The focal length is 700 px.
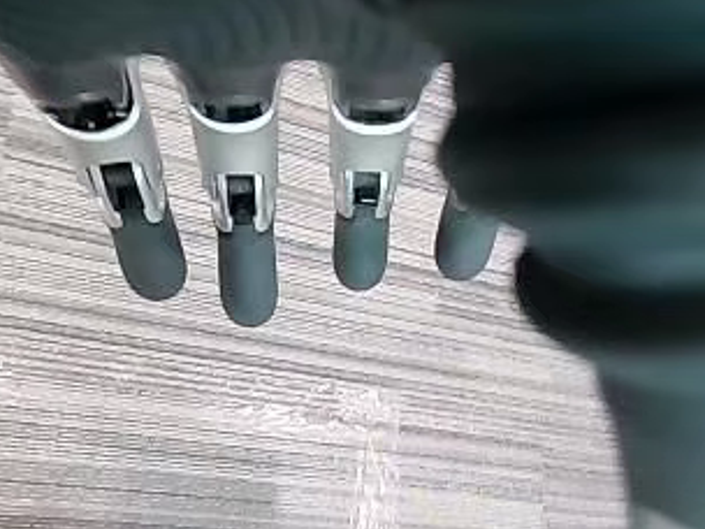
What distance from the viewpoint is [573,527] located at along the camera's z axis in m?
0.69

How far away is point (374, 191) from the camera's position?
169 millimetres

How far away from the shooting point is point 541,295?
0.07m

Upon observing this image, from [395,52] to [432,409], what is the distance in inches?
23.33

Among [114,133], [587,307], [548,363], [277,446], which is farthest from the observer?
[548,363]

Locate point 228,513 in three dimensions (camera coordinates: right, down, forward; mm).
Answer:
(-102, 203, 542)

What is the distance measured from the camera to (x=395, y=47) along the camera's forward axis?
0.09 meters

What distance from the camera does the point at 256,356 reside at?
0.60 metres

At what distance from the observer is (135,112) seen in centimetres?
13.0

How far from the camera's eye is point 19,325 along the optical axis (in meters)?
0.52

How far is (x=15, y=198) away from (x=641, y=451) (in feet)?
1.86

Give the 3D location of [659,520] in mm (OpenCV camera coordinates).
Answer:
(32, 27, 72)

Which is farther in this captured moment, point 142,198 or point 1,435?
point 1,435

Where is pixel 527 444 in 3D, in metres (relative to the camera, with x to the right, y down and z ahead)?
(0.176, 0.180, 0.692)

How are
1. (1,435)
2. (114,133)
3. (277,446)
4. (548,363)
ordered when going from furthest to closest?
(548,363), (277,446), (1,435), (114,133)

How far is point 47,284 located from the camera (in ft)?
1.77

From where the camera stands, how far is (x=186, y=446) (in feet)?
1.79

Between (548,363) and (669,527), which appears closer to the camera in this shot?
(669,527)

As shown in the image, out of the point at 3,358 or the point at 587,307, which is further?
the point at 3,358

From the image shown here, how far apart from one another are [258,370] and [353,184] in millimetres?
448

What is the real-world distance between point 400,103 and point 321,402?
492mm

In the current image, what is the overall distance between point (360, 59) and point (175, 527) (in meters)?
0.50

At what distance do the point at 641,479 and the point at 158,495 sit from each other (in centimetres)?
50.9
